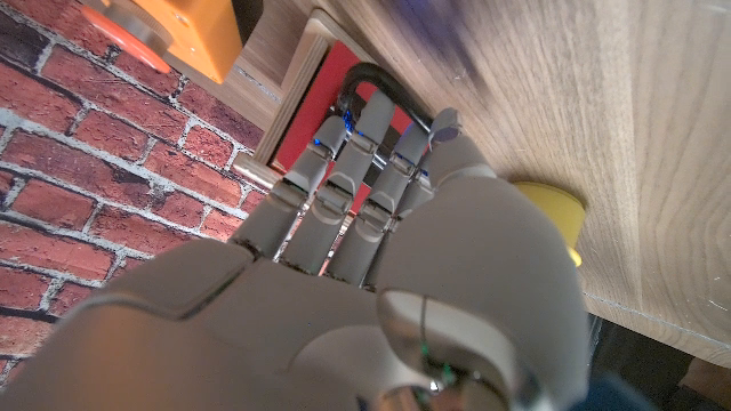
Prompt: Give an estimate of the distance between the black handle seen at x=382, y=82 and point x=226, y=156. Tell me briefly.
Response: Looks like 55.5 cm.

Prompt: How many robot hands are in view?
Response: There is one robot hand in view.

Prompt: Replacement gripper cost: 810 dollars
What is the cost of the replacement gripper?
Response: 810 dollars

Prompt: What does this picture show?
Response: A grey robotic hand reaches toward a black loop on a red panel, with a wooden surface on one side and a red brick pattern on the other.

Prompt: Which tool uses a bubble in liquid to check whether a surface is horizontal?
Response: A spirit level

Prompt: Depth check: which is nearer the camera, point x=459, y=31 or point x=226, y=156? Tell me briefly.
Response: Point x=459, y=31 is in front.

